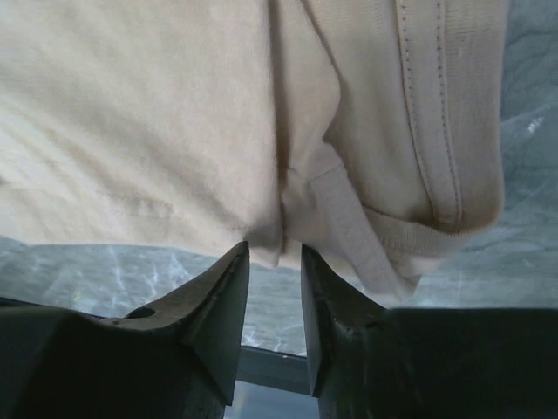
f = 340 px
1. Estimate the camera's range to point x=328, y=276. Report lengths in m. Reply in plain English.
Point x=328, y=276 is at a depth of 0.102 m.
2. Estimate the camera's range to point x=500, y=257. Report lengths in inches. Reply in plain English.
The camera is separated from point x=500, y=257 by 5.8 in.
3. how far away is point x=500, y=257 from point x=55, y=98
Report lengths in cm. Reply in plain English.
From point x=55, y=98 to point x=500, y=257 it is 19.5 cm.
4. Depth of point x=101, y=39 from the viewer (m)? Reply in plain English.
The estimated depth of point x=101, y=39 from the camera is 0.113 m.
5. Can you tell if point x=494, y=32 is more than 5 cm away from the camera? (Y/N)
Y
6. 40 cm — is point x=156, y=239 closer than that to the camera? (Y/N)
Y
